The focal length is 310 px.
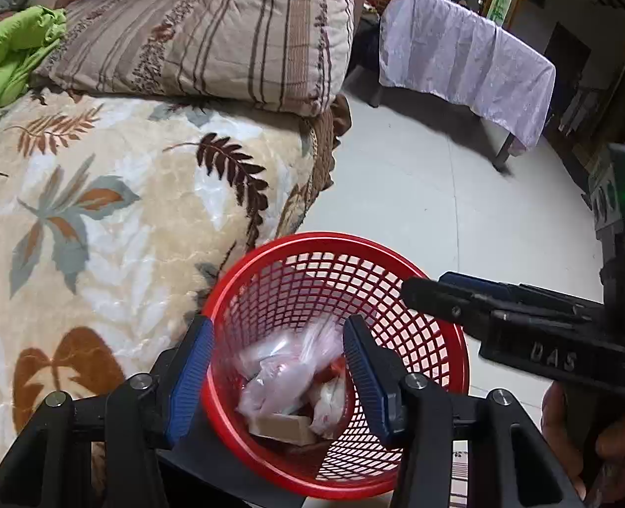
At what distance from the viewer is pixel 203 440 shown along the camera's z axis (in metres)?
0.272

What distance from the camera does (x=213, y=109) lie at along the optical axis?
35.7 cm

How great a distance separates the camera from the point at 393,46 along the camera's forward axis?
49.88 inches

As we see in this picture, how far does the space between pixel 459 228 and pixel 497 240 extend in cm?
21.1

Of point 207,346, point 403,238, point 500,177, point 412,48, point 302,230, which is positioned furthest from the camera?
point 500,177

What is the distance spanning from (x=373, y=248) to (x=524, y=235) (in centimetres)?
132.7

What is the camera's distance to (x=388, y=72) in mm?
1377

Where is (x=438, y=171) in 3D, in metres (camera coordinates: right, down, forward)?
(0.595, -0.377, 1.299)

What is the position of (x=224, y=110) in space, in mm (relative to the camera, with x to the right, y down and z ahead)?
(-114, -192, 360)

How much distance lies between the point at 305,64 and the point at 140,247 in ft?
0.929

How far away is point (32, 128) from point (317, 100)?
41.2 centimetres

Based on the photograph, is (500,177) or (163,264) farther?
(500,177)

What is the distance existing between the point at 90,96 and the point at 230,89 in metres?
0.256

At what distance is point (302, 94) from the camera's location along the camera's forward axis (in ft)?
1.115

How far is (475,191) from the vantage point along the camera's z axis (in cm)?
128.2

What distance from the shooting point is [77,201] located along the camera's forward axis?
22.1 cm

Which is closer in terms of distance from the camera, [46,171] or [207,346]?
[207,346]

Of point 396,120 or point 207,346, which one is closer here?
point 207,346

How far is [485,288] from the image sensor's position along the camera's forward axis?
0.181m

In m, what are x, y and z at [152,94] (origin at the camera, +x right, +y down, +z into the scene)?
(-0.230, -0.236, 0.357)

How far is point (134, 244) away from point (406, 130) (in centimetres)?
155.8

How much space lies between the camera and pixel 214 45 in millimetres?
321

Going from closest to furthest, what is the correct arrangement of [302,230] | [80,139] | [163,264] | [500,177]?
[163,264], [80,139], [302,230], [500,177]
